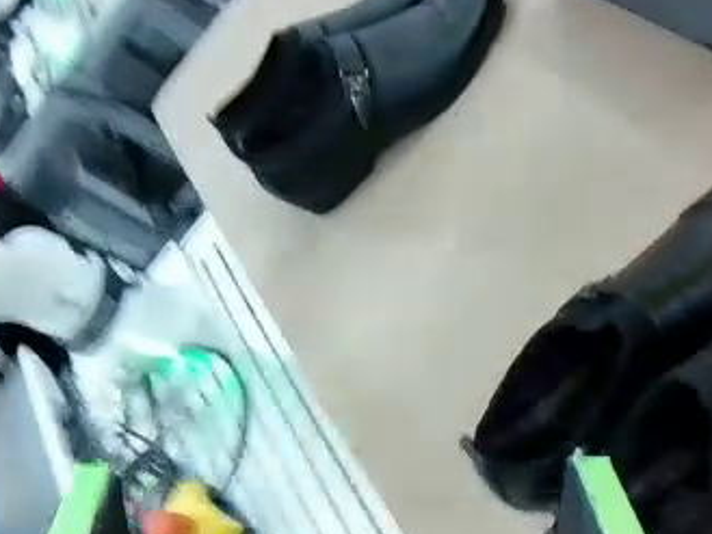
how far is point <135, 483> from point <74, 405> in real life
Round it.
Approximately 23cm.
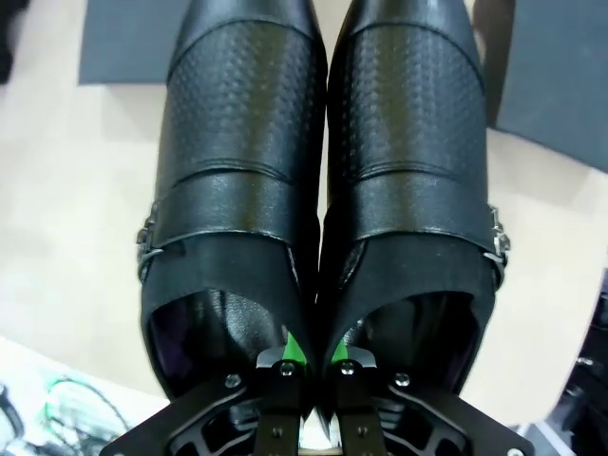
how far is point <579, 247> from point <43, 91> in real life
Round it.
Approximately 75cm.
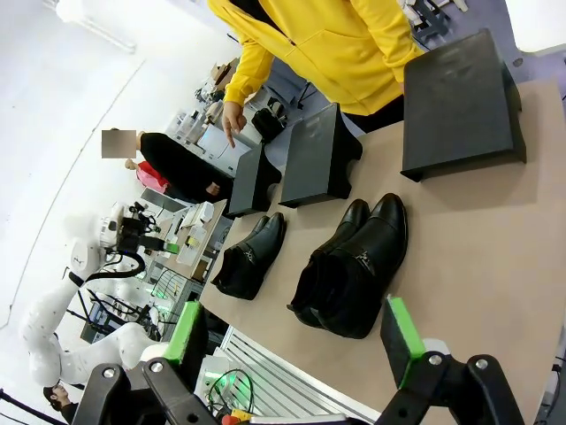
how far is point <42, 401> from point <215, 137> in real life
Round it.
Approximately 483cm.
